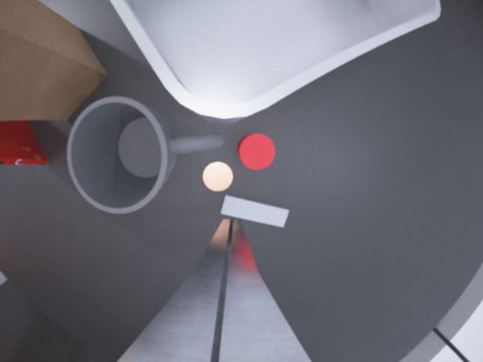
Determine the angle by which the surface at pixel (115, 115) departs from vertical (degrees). 6°
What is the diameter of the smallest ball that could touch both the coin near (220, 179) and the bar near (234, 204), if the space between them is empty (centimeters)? 0.5 centimeters
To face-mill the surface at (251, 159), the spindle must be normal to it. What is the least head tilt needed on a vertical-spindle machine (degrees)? 0°
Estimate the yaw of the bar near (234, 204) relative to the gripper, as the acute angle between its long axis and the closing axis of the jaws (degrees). 16°
